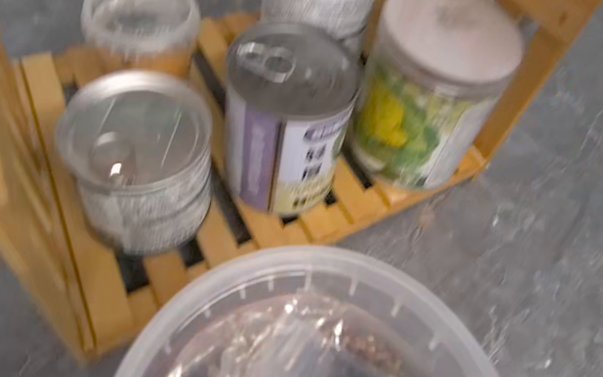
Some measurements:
(1) Work out how far pixel (441, 216) is from the camera's viewpoint. Tell me briefly.
Solution: Along the camera's viewing axis, pixel (441, 216) is 0.342 meters out.
(2) Pixel (385, 151) vs pixel (111, 297): is the first one nearer the camera? Reply YES or NO.
Solution: NO
(3) What's the z-distance of pixel (279, 54) from the camera? Tell me briefly.
Solution: Along the camera's viewing axis, pixel (279, 54) is 0.261 meters out.
(4) Pixel (461, 153) is how far from the camera? Tell me briefly.
Solution: Pixel (461, 153) is at a depth of 0.299 meters.
(5) Find out if pixel (27, 325) is farther than 0.6 meters from the camera
Reply YES or NO.
Solution: NO
(6) Tell me the distance from the viewpoint to pixel (558, 25). Tell me briefly.
Solution: Seen from the camera, pixel (558, 25) lies at a depth of 0.261 meters.
